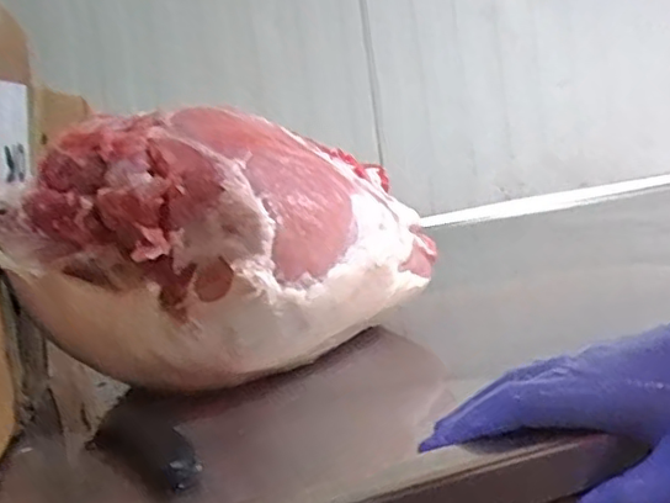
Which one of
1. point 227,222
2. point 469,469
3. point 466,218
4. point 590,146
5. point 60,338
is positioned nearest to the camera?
point 469,469

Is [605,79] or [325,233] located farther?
[605,79]

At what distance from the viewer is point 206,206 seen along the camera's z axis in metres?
0.526

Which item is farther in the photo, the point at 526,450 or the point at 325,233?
the point at 325,233

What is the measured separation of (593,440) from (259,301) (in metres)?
0.237

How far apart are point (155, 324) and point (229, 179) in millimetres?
118

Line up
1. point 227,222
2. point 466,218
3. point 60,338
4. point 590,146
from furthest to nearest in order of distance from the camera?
1. point 590,146
2. point 466,218
3. point 60,338
4. point 227,222

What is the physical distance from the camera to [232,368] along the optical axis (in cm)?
57.4

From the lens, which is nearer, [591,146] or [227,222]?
[227,222]

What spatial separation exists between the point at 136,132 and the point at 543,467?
37.6cm

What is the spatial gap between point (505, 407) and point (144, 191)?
0.298m

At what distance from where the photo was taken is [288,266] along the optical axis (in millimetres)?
518

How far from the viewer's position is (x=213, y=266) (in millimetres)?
523

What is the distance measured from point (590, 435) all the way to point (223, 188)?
0.951ft

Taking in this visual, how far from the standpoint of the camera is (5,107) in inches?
25.35

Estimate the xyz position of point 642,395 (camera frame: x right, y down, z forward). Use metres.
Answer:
(0.152, 0.071, 0.363)

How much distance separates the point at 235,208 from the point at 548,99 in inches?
54.92

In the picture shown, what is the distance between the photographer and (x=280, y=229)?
1.697 ft

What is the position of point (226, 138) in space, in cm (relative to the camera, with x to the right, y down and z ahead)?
(-8.1, -8.4, 55.9)

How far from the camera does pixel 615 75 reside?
181.0 cm

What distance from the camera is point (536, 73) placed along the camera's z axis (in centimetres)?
172.7

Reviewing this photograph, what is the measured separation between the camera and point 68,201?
561 millimetres

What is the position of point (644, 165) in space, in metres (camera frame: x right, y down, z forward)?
(0.771, -0.213, 1.826)
